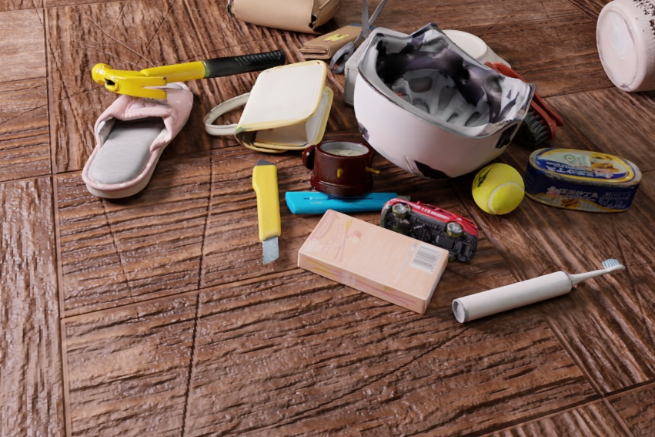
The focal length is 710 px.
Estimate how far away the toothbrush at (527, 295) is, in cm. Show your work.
Edge pixels: (452, 312), (624, 265)
Physical span across the line of sight ≈ 20.1 cm
Apparent span = √((624 − 452)² + (312 − 265)²) = 178 px
Distance = focal length × physical span ÷ apparent span = 710 × 20.1 ÷ 178 = 80.2 cm
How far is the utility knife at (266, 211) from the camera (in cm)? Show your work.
Edge pixels: (262, 159), (270, 263)
Physical span across the line of sight ≈ 13.0 cm
Apparent span = √((270 − 262)² + (263 − 159)²) = 104 px
Distance = focal length × physical span ÷ apparent span = 710 × 13.0 ÷ 104 = 88.8 cm
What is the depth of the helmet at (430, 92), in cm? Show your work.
Edge pixels: (359, 49), (510, 143)
Physical span across the line of sight ≈ 23.7 cm
Apparent span = √((510 − 359)² + (143 − 49)²) = 178 px
Distance = focal length × physical span ÷ apparent span = 710 × 23.7 ÷ 178 = 94.5 cm
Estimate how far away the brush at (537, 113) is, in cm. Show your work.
Edge pixels: (485, 63), (555, 136)
Physical span across the line of sight ≈ 15.0 cm
Apparent span = √((555 − 485)² + (136 − 63)²) = 101 px
Distance = focal length × physical span ÷ apparent span = 710 × 15.0 ÷ 101 = 105.4 cm
